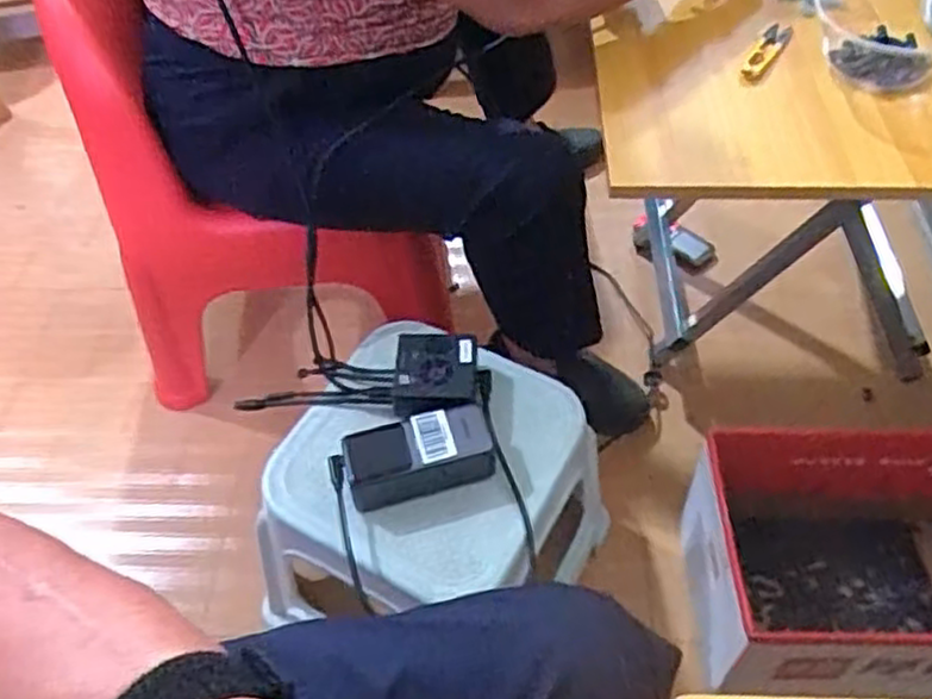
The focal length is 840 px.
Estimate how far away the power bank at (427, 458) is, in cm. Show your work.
Edge pixels: (346, 476), (490, 435)
Real span ≈ 13.5 cm
Apparent span = √((490 − 346)² + (476 − 435)²) = 150 px
Depth = focal length × real span ÷ apparent span = 840 × 13.5 ÷ 150 = 75.6 cm
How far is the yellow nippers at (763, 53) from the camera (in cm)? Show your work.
Edge pixels: (790, 25), (748, 83)
Real span ≈ 7.2 cm
Apparent span = √((790 − 748)² + (83 − 25)²) = 72 px
Depth = focal length × real span ÷ apparent span = 840 × 7.2 ÷ 72 = 84.0 cm
